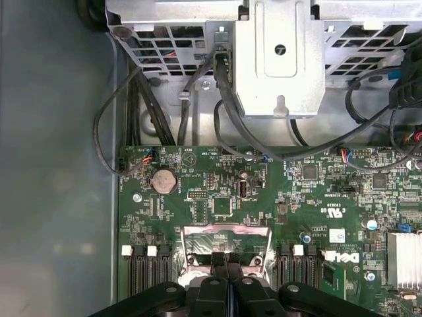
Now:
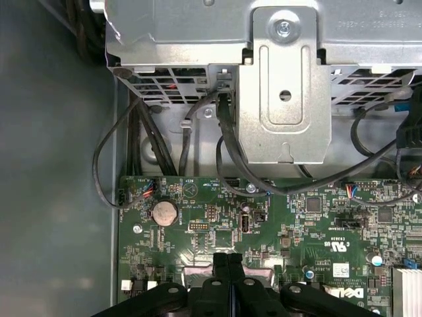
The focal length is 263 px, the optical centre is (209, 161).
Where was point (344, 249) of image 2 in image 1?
[340, 215]
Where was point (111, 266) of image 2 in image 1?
[112, 234]
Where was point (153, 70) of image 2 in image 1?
[152, 29]
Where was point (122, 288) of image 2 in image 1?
[123, 254]
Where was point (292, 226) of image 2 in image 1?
[289, 193]
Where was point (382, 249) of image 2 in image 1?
[377, 215]
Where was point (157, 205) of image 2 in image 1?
[157, 173]
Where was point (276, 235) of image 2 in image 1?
[273, 202]
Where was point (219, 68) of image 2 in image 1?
[216, 25]
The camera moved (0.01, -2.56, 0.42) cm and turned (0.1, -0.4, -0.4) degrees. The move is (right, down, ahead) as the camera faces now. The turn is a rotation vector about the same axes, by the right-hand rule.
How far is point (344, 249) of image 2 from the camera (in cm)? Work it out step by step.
Match in image 1: (340, 215)
Lens distortion: small
With the camera's turn undone = (340, 215) rotated by (-0.1, 0.4, 0.4) degrees = (342, 217)
Disparity in y = 217 - 249 = -32 px
Pixels from centre = 217 - 161 = 56 px
Depth = (focal length · move down - pixels from centre · move ahead) / disparity = (263 · (-2.56) - 56 · 0.42) / (-32) = (-673.28 - 23.52) / (-32) = -696.8 / (-32) = 21.8 cm
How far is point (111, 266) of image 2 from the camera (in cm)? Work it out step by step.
Match in image 1: (112, 234)
Lens distortion: small
With the camera's turn undone = (112, 234) rotated by (-0.1, 0.4, 0.4) degrees = (114, 234)
Disparity in y = 234 - 266 = -32 px
Pixels from centre = 234 - 161 = 73 px
Depth = (focal length · move down - pixels from centre · move ahead) / disparity = (263 · (-2.56) - 73 · 0.42) / (-32) = (-673.28 - 30.66) / (-32) = -703.94 / (-32) = 22.0 cm
